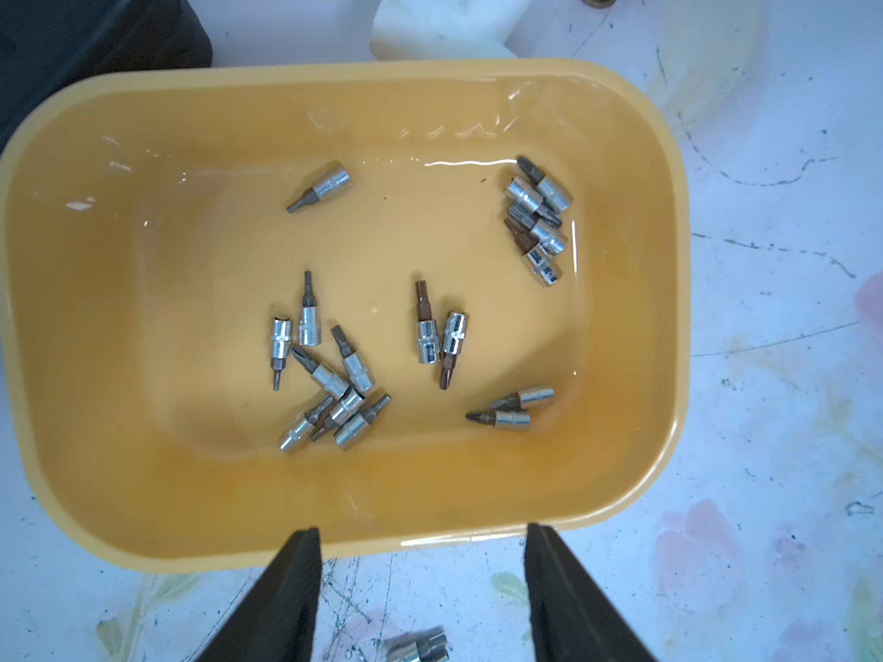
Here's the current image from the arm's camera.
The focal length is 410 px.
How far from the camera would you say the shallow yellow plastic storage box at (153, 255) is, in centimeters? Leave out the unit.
19.7

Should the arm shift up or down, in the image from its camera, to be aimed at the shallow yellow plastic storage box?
up

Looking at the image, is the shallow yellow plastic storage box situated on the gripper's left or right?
left

